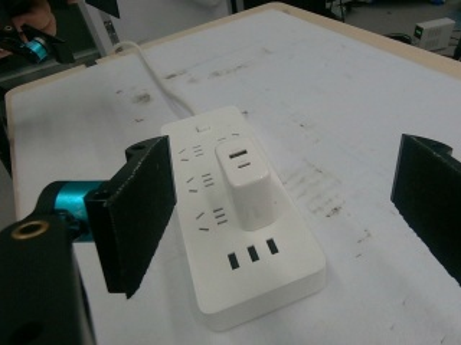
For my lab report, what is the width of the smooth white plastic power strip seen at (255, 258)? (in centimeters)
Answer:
Maybe 8.3 centimeters.
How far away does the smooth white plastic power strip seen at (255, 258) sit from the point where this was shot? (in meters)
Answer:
It's about 0.209 meters away.
